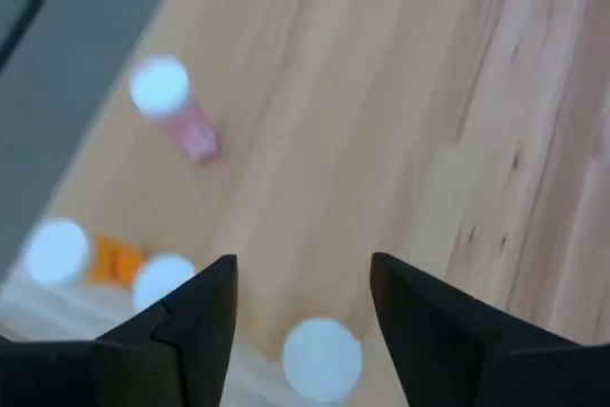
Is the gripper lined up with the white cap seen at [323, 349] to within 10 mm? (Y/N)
N
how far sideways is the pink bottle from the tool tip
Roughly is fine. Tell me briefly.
Close to 56 mm left.
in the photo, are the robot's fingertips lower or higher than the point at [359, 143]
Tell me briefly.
The robot's fingertips are lower in the photo.
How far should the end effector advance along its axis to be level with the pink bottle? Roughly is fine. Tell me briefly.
Still 65 mm.
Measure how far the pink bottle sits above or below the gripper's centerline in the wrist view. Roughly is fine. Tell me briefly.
A correction of 46 mm up.
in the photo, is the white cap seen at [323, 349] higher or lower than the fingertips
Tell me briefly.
In the photo, the white cap seen at [323, 349] appears lower than the fingertips.
